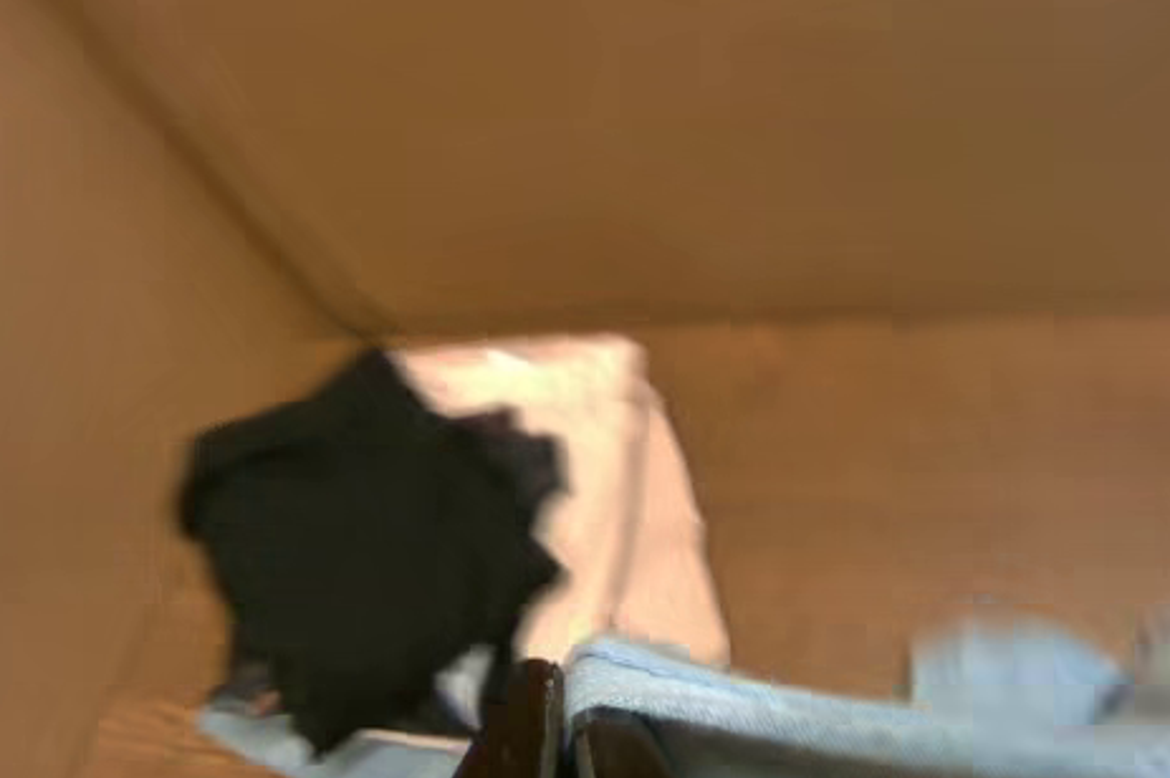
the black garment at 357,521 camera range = 49.7 cm
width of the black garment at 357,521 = 18.3 cm
